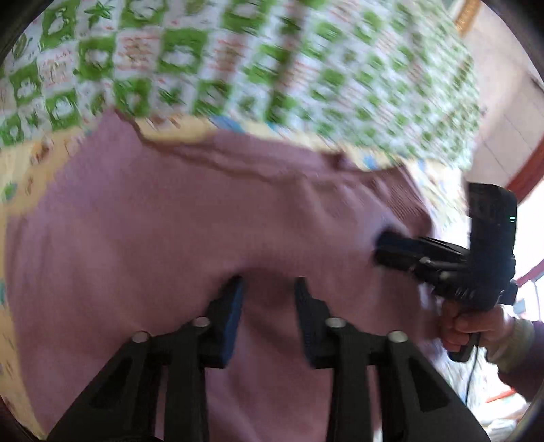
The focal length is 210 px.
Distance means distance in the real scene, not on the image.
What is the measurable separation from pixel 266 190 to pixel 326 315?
4.05 inches

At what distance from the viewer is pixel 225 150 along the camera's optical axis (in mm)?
161

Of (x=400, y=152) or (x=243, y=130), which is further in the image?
(x=400, y=152)

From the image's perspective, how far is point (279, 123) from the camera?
0.223 metres

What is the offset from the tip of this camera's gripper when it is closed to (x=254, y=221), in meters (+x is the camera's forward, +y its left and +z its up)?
(0.014, 0.010, 0.040)

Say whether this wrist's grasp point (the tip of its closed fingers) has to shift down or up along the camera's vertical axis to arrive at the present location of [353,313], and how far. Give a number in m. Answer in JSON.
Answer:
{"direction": "down", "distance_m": 0.031}

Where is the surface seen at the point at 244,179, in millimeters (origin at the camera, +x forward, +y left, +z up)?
(158, 18, 38)

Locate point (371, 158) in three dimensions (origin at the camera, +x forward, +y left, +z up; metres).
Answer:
(0.294, -0.164, 0.111)

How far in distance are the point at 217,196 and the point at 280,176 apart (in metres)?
0.056

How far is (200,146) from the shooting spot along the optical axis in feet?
0.503

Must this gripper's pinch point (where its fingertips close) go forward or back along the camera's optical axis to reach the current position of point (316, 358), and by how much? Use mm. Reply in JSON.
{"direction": "back", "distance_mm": 64}

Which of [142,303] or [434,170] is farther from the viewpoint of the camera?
[434,170]

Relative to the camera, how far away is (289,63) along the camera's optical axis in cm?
15.8

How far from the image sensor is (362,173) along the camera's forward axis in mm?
230

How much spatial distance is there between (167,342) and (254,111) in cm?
22.1

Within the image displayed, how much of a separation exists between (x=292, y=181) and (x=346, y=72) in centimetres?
15.4

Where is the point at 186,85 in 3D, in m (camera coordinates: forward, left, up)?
(0.151, 0.077, 0.134)

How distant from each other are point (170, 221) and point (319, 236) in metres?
0.107

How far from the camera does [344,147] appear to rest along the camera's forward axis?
27.2cm

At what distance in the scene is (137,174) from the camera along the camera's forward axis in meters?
0.130

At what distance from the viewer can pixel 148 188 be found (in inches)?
5.10

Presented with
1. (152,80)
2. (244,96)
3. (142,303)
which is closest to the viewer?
(142,303)

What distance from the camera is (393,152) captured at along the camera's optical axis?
329 mm

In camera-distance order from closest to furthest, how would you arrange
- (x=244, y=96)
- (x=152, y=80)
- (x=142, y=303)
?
(x=142, y=303) < (x=152, y=80) < (x=244, y=96)

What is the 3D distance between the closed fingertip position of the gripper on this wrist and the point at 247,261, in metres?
0.019

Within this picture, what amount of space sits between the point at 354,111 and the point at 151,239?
27.5 centimetres
